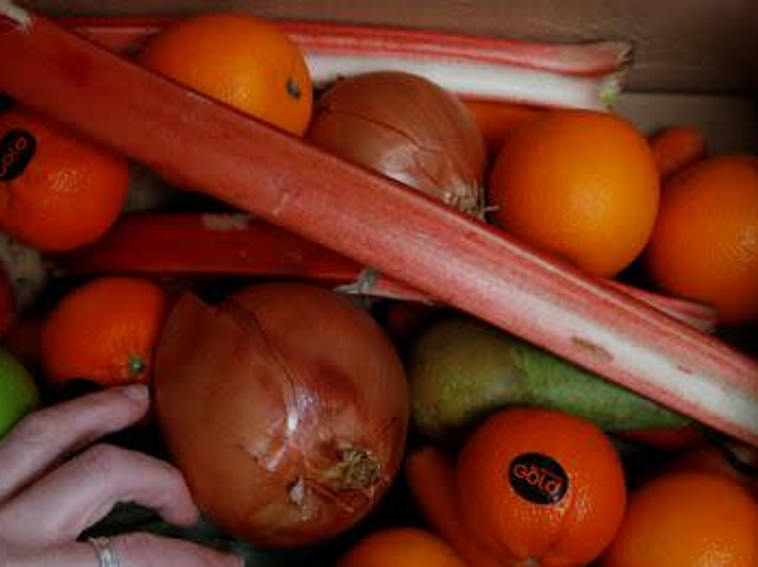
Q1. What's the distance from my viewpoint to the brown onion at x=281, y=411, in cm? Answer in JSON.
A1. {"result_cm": 57.9}

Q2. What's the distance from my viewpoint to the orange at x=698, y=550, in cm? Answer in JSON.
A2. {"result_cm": 60.1}

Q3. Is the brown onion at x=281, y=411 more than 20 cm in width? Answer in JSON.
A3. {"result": false}

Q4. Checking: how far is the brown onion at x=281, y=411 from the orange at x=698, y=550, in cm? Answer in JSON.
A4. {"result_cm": 17.4}

